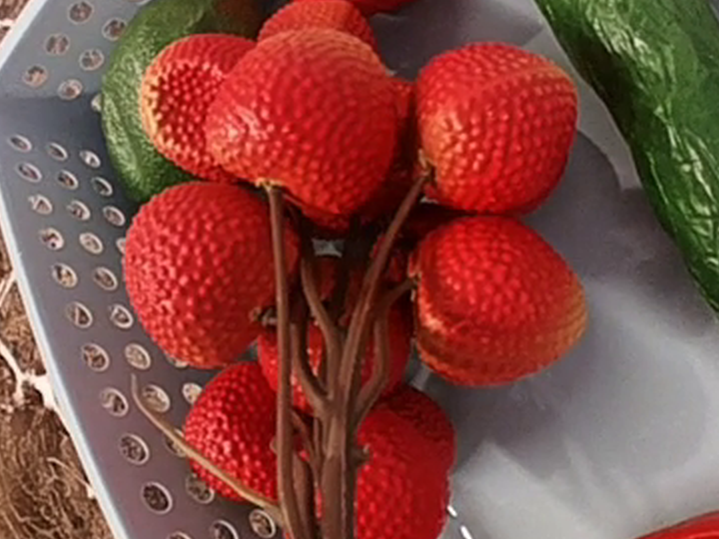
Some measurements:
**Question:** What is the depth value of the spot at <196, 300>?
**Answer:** The depth is 12.9cm.

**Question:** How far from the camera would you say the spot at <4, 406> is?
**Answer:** 32.7cm.

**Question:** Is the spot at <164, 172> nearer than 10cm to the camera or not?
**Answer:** nope

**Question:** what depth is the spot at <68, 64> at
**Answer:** Roughly 22.3cm from the viewpoint.

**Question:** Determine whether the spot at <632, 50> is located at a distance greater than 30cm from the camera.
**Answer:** nope

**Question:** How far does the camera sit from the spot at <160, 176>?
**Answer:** About 20.3cm.

